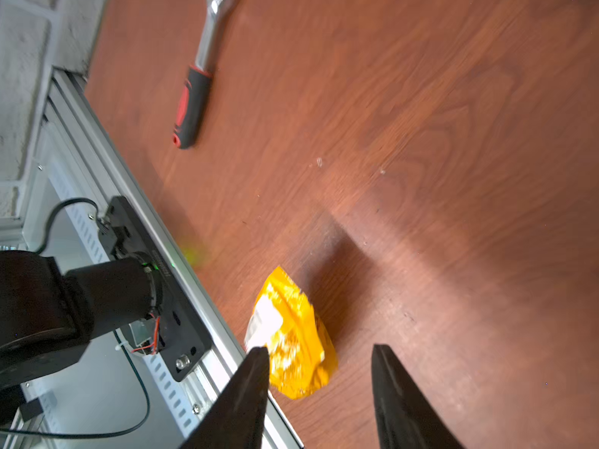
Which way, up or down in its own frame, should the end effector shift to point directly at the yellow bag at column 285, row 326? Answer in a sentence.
For pointing at the yellow bag at column 285, row 326, the required vertical shift in the gripper's own frame is down.

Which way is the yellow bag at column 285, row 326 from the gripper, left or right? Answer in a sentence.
In the photo, the yellow bag at column 285, row 326 is found to the left of the gripper.

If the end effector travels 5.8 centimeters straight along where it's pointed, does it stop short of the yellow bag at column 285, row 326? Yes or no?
No

